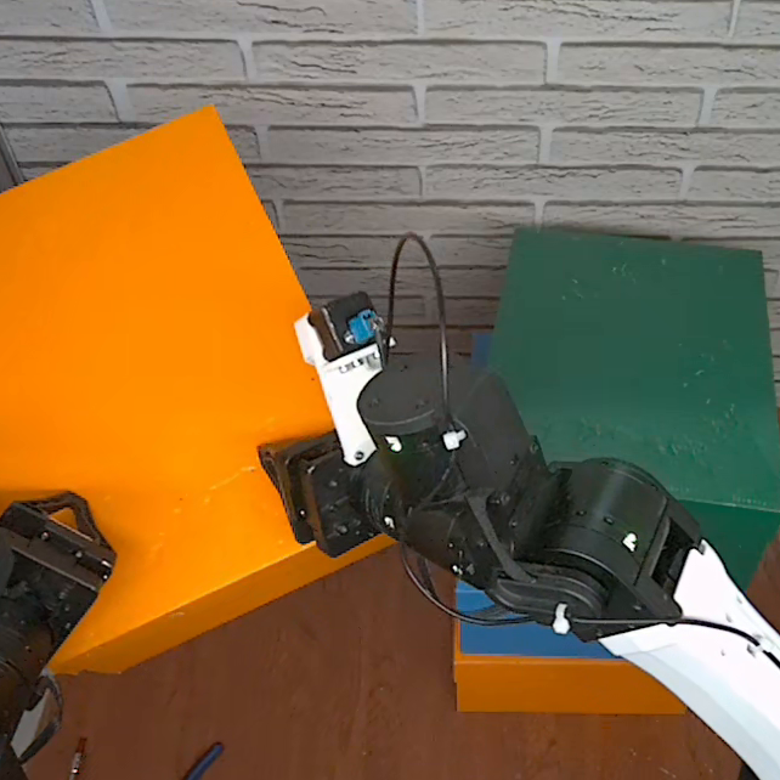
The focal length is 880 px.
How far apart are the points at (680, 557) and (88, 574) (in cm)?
32.7
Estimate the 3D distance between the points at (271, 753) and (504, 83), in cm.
74.1
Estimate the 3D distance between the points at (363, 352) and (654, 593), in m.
0.206
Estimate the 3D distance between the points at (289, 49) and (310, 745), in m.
0.718
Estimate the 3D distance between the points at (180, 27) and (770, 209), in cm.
67.9
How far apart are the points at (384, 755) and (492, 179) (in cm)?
65.1
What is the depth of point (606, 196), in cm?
103.2
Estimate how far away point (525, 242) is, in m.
0.889
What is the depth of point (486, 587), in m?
0.430
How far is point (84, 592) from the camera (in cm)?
49.9
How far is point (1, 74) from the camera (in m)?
0.913
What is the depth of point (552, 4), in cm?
86.3
